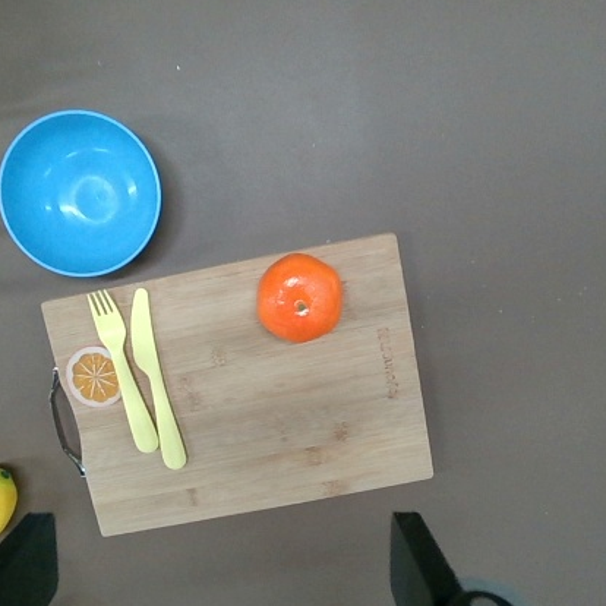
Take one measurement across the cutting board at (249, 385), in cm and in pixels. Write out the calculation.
Actual size ≈ 32.3 cm
Edge pixels: (74, 419), (414, 354)
Size in pixels = √((414 − 74)² + (419 − 354)²) = 346 px
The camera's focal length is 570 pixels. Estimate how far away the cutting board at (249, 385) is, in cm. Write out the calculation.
Distance = focal length × actual size ÷ size in pixels = 570 × 32.3 ÷ 346 = 53.2 cm
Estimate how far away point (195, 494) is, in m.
0.546
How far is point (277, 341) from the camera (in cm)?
52.2
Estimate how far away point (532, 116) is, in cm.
50.3
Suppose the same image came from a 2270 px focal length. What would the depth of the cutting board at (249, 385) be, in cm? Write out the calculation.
Distance = focal length × actual size ÷ size in pixels = 2270 × 32.3 ÷ 346 = 211.9 cm
